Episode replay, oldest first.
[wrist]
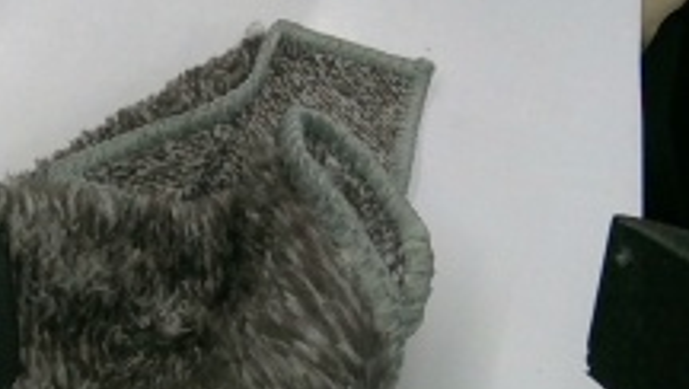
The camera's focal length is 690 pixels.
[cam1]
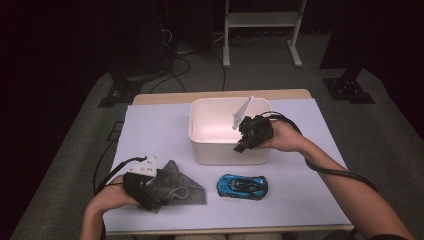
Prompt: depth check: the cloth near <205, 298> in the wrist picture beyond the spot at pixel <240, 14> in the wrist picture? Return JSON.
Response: {"answer": false}

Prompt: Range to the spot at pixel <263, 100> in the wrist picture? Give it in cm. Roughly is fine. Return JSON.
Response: {"answer_cm": 19}

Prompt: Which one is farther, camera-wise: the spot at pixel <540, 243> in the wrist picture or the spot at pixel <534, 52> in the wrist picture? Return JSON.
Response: {"answer": "spot at pixel <534, 52> in the wrist picture"}

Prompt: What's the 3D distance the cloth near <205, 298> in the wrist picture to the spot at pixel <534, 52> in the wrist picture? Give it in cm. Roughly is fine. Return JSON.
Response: {"answer_cm": 14}

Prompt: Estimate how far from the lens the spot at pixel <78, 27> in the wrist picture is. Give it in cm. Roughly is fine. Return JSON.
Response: {"answer_cm": 20}

